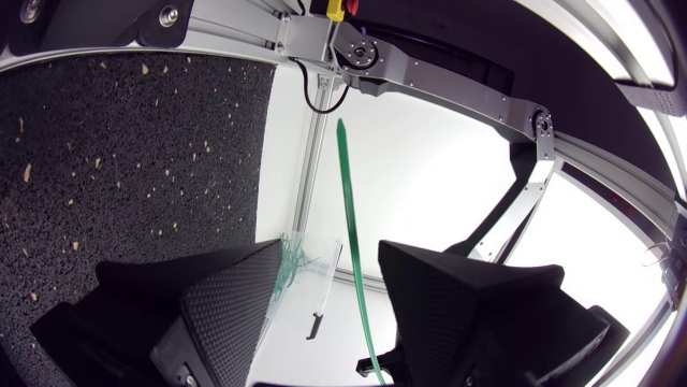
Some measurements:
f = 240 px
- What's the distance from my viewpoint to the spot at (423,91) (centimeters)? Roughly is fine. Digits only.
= 27
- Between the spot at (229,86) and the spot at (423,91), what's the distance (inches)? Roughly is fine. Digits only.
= 9
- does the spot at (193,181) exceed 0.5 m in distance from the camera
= Nope
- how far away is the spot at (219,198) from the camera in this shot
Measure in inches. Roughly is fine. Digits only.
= 11
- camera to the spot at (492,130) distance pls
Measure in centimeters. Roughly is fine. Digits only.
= 64
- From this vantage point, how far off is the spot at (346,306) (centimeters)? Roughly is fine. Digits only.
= 81
